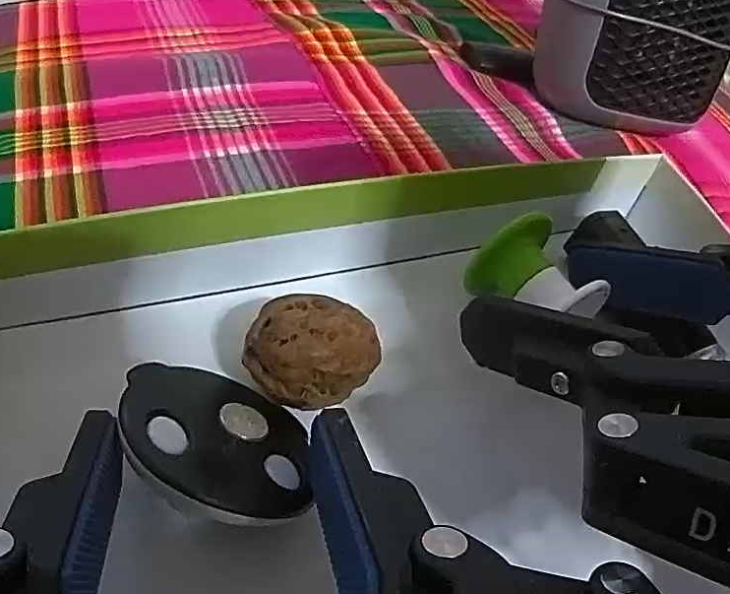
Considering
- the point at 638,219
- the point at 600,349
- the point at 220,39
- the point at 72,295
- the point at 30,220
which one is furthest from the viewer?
the point at 220,39

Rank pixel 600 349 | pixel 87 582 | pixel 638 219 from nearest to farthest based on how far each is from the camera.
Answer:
pixel 87 582 < pixel 600 349 < pixel 638 219

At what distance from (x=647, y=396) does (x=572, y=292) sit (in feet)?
0.189

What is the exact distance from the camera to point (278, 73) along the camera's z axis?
24.6 cm

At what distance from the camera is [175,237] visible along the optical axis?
0.464 feet

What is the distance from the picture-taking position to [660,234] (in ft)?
0.721

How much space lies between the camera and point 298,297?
13.9 centimetres

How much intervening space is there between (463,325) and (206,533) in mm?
81

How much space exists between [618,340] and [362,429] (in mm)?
66

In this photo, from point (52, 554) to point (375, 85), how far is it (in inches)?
9.22

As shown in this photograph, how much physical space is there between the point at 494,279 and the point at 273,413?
7.5 cm

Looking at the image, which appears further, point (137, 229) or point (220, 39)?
point (220, 39)

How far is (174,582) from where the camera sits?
0.376 ft

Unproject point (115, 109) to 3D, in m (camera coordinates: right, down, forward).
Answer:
(-0.093, -0.072, 0.208)

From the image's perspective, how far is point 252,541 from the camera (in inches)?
4.94

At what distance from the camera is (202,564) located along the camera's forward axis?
11.9 centimetres

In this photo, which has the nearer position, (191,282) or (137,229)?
(137,229)

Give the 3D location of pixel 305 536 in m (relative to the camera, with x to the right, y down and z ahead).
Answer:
(-0.011, 0.054, 0.129)

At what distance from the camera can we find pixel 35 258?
0.126 metres

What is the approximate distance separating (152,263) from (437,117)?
0.155m

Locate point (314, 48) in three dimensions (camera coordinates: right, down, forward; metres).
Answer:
(-0.020, -0.115, 0.265)

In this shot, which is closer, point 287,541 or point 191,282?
point 287,541

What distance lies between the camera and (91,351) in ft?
0.467
